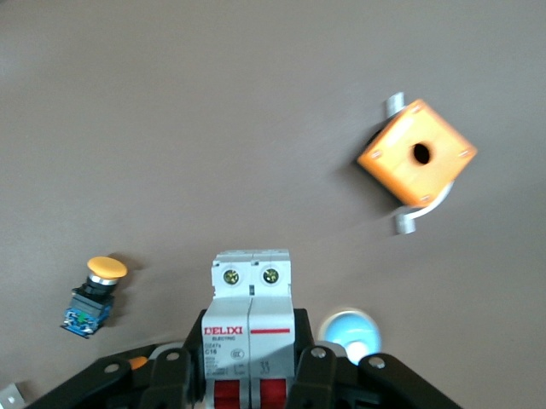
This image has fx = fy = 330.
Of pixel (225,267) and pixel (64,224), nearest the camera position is pixel (225,267).
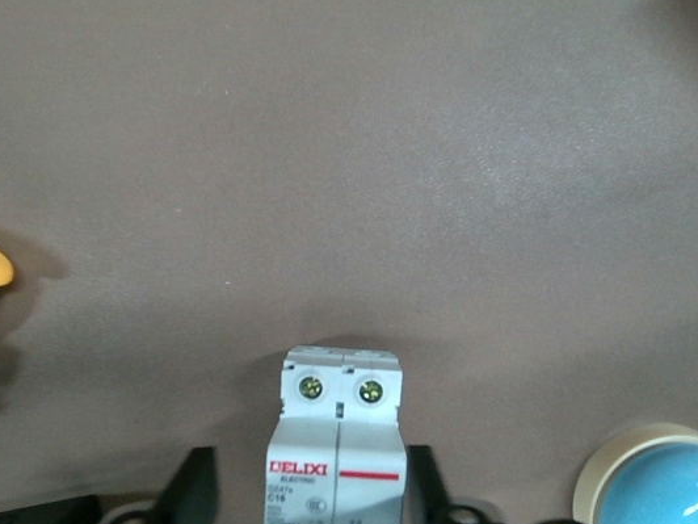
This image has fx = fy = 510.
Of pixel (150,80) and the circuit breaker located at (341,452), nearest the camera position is the circuit breaker located at (341,452).
